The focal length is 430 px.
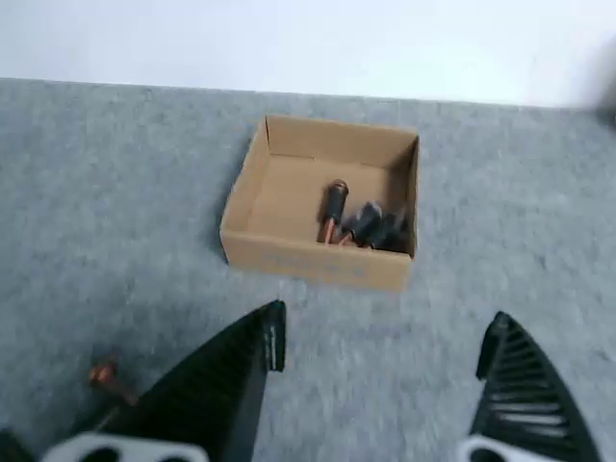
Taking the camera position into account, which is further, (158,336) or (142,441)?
(158,336)

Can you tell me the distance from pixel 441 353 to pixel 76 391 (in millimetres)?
261

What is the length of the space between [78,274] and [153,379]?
118 millimetres

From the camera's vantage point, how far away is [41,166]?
43.2cm

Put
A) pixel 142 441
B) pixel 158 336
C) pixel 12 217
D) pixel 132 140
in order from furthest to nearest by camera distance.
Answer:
1. pixel 132 140
2. pixel 12 217
3. pixel 158 336
4. pixel 142 441

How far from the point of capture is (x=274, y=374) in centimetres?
31.0

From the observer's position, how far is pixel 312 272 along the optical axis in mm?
362

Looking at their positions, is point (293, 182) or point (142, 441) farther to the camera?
point (293, 182)

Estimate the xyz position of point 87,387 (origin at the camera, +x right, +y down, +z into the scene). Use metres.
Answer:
(-0.164, 0.110, 0.307)

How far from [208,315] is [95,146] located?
0.238m

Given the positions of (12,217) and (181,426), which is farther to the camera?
(12,217)

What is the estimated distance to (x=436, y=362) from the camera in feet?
1.039

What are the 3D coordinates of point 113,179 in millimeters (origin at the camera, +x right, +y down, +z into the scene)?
(-200, -51, 423)

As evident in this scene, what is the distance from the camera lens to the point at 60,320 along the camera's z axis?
33.6cm

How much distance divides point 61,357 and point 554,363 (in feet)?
1.183

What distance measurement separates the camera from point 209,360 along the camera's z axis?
97mm

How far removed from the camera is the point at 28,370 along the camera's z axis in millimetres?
313

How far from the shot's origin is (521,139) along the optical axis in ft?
1.511

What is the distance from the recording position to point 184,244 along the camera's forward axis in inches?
14.89

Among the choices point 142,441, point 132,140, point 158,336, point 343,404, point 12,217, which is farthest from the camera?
point 132,140

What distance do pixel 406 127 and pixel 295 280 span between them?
22.2 cm

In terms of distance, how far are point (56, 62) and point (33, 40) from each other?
0.032 metres

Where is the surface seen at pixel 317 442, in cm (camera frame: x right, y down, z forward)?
(-0.1, 13.8, 28.5)
